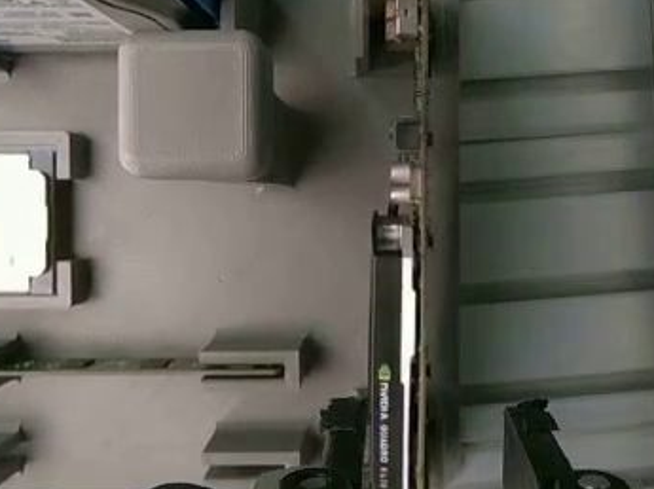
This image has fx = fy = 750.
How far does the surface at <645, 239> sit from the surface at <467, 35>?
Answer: 10.6 centimeters.
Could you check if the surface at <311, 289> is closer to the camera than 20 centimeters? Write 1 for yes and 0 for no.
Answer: 0
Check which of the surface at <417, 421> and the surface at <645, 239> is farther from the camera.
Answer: The surface at <645, 239>.
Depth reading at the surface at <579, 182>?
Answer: 28.4 centimeters.
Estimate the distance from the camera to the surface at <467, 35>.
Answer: 28.4 centimeters.
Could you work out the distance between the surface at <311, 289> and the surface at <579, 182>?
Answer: 11.2 centimeters.
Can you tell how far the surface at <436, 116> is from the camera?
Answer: 27.8 centimeters.
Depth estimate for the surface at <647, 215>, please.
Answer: 28.2 centimeters.
